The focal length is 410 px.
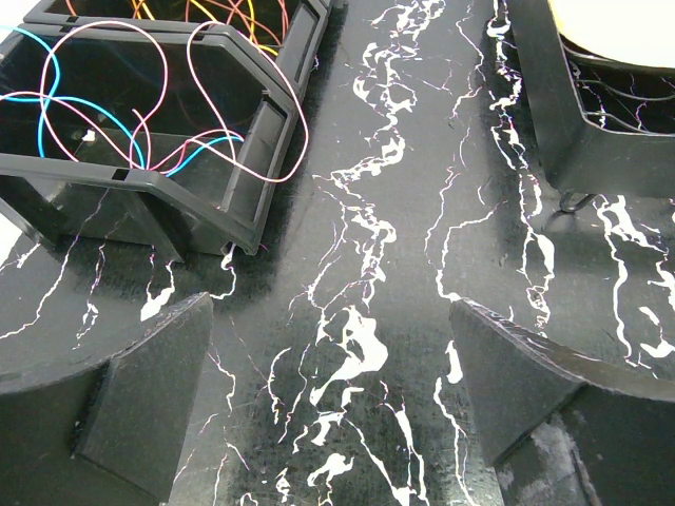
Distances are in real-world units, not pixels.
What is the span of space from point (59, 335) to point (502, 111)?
34.2cm

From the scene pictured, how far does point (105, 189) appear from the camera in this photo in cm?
20.9

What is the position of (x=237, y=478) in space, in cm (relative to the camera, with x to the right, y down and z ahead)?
(-4.9, 10.6, 19.6)

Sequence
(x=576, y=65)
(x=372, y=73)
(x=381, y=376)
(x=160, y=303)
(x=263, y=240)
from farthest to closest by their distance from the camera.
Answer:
(x=372, y=73) → (x=576, y=65) → (x=263, y=240) → (x=160, y=303) → (x=381, y=376)

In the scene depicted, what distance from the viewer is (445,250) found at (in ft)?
0.84

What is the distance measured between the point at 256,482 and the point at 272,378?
4.9 cm

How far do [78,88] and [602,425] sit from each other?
35.2cm

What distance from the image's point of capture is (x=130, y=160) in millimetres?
283

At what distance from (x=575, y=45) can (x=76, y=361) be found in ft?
1.07

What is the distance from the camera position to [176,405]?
11.7 centimetres

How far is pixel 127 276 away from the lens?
10.04 inches

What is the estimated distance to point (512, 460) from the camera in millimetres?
98

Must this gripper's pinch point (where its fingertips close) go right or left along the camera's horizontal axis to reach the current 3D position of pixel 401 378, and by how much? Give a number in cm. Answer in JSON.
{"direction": "right", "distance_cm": 3.5}

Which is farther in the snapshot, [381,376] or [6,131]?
[6,131]

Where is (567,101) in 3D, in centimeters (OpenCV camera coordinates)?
(12.8, -8.7, 22.8)

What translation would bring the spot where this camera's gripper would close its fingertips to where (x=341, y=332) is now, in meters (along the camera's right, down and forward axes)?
(0.003, 0.023, 0.083)

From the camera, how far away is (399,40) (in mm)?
374

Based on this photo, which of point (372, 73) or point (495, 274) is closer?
point (495, 274)

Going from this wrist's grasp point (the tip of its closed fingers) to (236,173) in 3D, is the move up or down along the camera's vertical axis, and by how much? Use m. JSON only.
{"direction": "up", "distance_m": 0.067}

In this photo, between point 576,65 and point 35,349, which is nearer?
point 35,349

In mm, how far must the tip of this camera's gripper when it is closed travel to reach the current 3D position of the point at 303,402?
86

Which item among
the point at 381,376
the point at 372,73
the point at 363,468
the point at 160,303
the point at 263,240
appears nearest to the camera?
the point at 363,468

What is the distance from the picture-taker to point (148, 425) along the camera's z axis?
10.0 cm

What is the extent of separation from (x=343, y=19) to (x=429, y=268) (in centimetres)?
28.1

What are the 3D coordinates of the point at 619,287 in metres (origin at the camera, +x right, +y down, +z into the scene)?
(0.165, 0.018, 0.240)

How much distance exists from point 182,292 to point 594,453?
0.23 meters

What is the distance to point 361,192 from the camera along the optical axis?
0.930 feet
